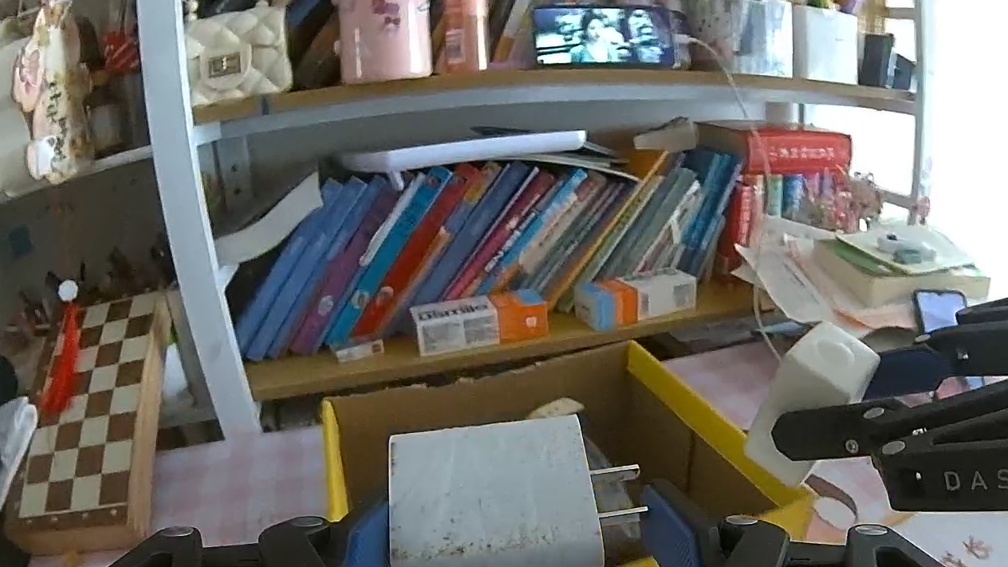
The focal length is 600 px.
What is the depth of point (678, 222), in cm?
73.3
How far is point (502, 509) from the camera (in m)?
0.132
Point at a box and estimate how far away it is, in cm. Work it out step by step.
Pixel: (496, 319)
Edge pixels: (416, 332), (547, 310)
Span in the image = √((547 - 416)² + (332 - 310)²) = 133 px
True span ≈ 14.6 cm
Depth = focal length × true span / span in the image = 600 × 14.6 / 133 = 65.9 cm
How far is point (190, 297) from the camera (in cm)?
50.5
